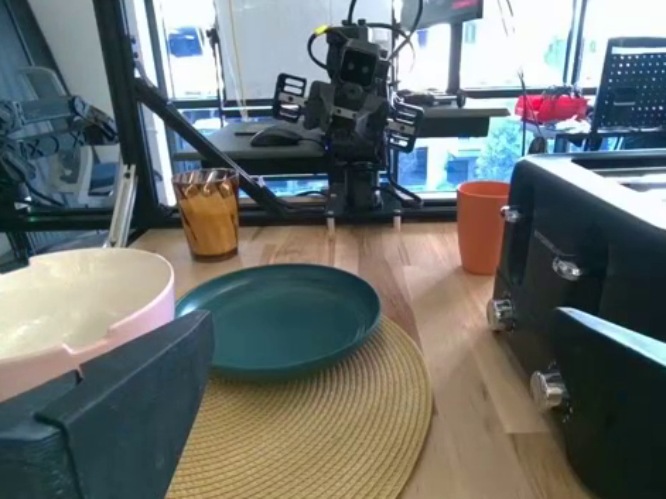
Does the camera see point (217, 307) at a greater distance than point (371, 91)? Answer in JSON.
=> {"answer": false}
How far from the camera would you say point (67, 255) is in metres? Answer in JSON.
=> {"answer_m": 0.417}
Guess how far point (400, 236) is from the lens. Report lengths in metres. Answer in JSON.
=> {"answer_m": 0.703}
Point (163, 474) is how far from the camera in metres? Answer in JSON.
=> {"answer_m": 0.084}
